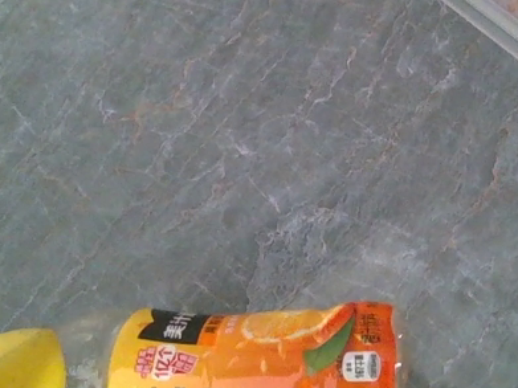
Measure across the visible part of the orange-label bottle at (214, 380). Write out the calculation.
Real size ≈ 12.3 cm
Edge pixels: (107, 380), (404, 380)
Size in pixels = 404 - 107 = 297 px
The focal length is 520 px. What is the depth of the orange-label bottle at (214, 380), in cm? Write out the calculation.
Depth = focal length * real size / size in pixels = 520 * 12.3 / 297 = 21.5 cm
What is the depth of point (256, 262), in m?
0.293
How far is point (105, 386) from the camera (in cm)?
21.7
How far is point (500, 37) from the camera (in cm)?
33.1
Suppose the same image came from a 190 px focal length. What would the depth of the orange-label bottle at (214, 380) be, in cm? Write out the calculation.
Depth = focal length * real size / size in pixels = 190 * 12.3 / 297 = 7.9 cm
